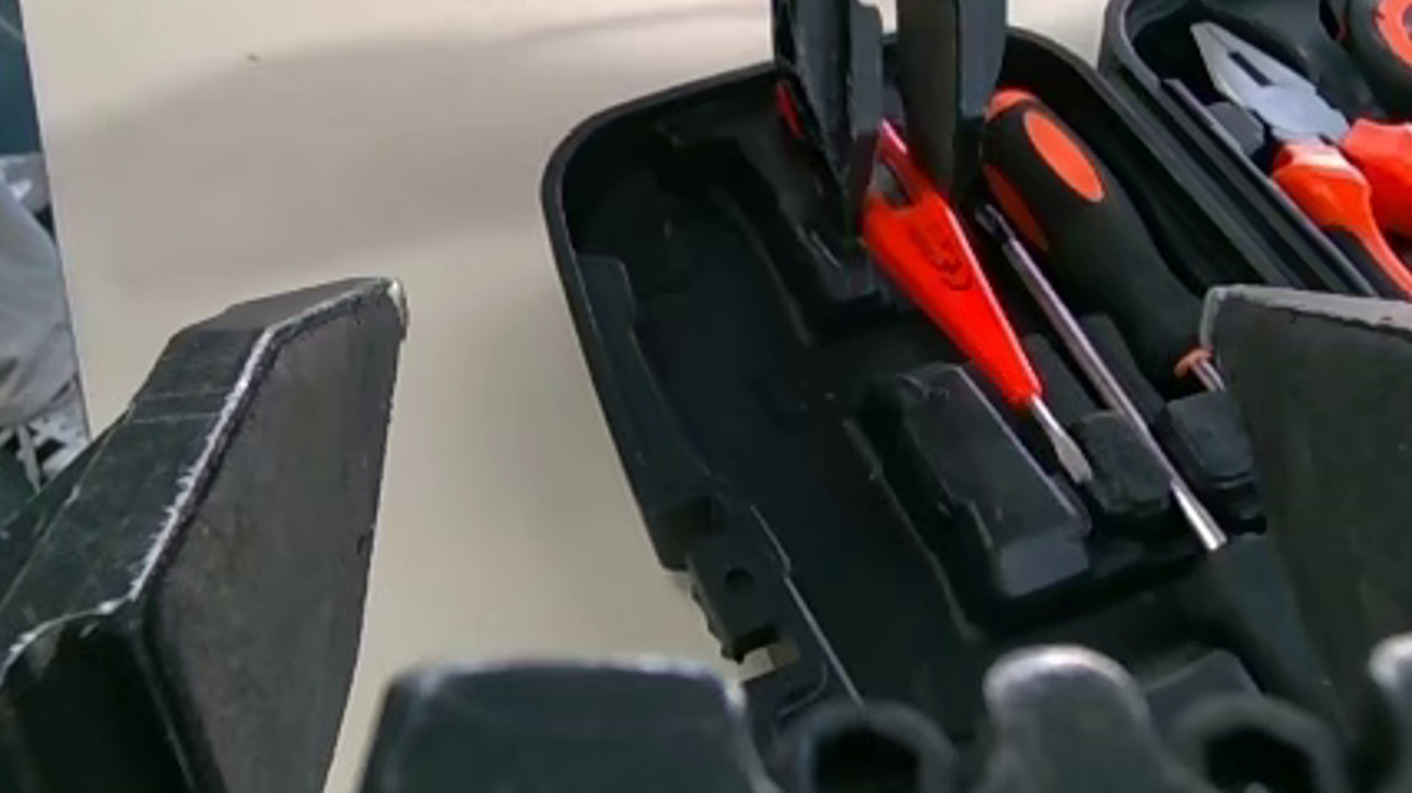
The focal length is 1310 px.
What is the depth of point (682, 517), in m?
0.23
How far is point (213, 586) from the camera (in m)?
0.06
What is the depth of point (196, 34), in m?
0.36
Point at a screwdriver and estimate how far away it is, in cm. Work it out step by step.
Position in the image: (1049, 183)
Endpoints: (1055, 282), (1140, 218)
Span in pixels = √((1140 − 1055)² + (282 − 218)²) = 106 px
Actual span ≈ 2.2 cm
Depth = focal length × actual span ÷ span in pixels = 1310 × 2.2 ÷ 106 = 27.2 cm
